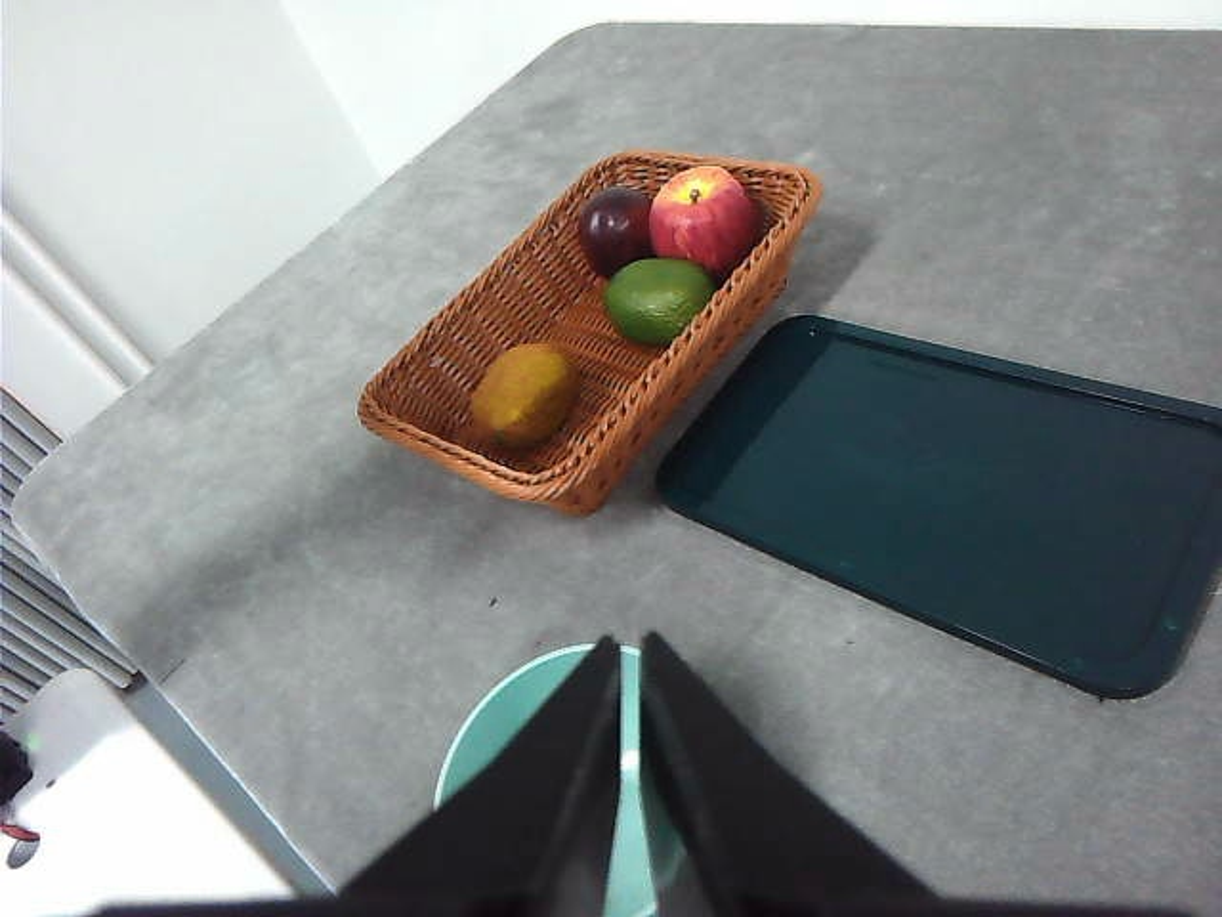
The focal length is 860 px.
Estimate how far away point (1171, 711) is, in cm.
34.2
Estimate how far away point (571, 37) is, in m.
0.979
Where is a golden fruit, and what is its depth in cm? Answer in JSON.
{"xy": [526, 390], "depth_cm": 51.0}
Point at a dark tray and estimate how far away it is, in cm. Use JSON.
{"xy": [953, 501], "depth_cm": 43.0}
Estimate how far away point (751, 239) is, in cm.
54.8
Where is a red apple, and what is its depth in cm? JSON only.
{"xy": [705, 214], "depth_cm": 53.4}
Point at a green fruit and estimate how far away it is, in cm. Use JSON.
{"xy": [659, 300], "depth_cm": 52.0}
